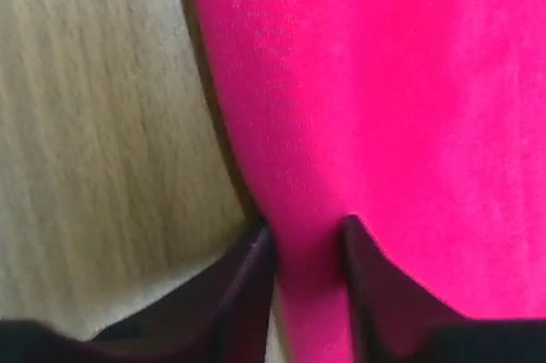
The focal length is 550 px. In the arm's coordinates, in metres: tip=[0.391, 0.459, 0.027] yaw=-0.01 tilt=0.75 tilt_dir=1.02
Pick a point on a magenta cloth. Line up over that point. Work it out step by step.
Magenta cloth: at (471, 24)
Going straight down, the gripper lands at: (306, 228)
Error right in the image ≈ 0.051 m
Error up in the image ≈ 0.054 m
Image right, in the arm's axes = (cos(yaw), sin(yaw)) = (cos(-0.01), sin(-0.01)) = (1.000, -0.010)
Image up, in the arm's axes = (-sin(yaw), cos(yaw)) = (0.010, 1.000)
Move = error right * image right + error up * image up = 0.051 * (1.000, -0.010) + 0.054 * (0.010, 1.000) = (0.052, 0.053) m
Goal = tip + move = (0.391, 0.459) + (0.052, 0.053) = (0.443, 0.512) m
Length of the move = sqrt(0.052^2 + 0.053^2) = 0.074 m
Already lined up (within 0.02 m)? 0.074 >= 0.02, so no
